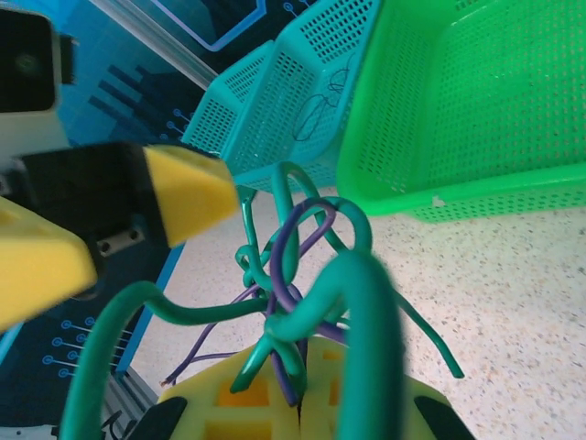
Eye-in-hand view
delta depth the spot at pixel column 410, row 49 vs the spot at pixel column 480, row 155? 94 mm
delta depth the spot at pixel column 182, row 25 vs the spot at pixel column 137, row 203? 590 mm
delta depth the spot at pixel column 94, row 138 vs the spot at pixel column 558, row 169? 556 mm
